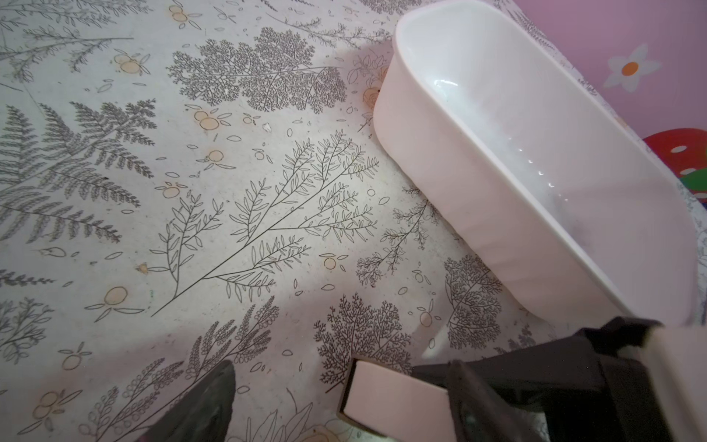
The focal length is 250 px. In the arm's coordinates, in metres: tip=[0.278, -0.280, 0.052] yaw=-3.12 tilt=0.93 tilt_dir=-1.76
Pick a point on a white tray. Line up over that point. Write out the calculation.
White tray: at (524, 161)
Spot straight below the gripper: (318, 369)
Offset right in the picture: about 0.206 m
Offset up in the picture: about 0.172 m
Picture right, in the arm's axes = (cos(yaw), sin(yaw)) = (cos(-3.12), sin(-3.12)) = (-1.000, -0.022)
Picture up, in the arm's axes = (-sin(yaw), cos(yaw)) = (0.022, -1.000)
Move = offset right * picture right + offset up * picture up = 0.206 * (-1.000, -0.022) + 0.172 * (0.022, -1.000) = (-0.202, -0.177) m
Target = tip + move = (0.278, -0.280) + (-0.202, -0.177) = (0.076, -0.457) m
Distance to move = sqrt((-0.202)^2 + (-0.177)^2) = 0.269 m
Lined up before the move (within 0.02 m)? 0.269 >= 0.02, so no
